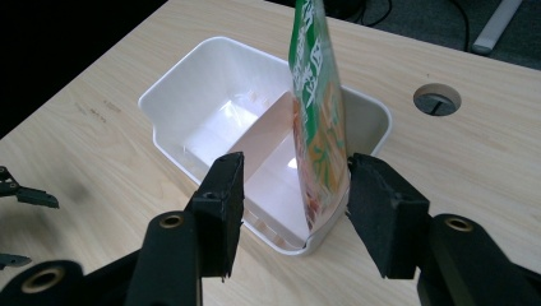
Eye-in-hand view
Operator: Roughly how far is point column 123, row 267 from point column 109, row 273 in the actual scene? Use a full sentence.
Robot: distance from point column 123, row 267 to point column 109, row 273 is roughly 3 mm
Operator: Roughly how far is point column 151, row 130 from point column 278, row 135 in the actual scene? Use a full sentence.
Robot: distance from point column 151, row 130 to point column 278, row 135 is roughly 197 mm
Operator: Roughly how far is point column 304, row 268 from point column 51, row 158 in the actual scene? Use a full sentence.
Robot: distance from point column 304, row 268 to point column 51, row 158 is roughly 409 mm
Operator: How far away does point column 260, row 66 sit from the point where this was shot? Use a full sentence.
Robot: The camera sees point column 260, row 66 at a depth of 311 mm.
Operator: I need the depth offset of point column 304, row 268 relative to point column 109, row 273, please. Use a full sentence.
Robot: Along the optical axis, point column 304, row 268 is offset behind point column 109, row 273 by 202 mm.
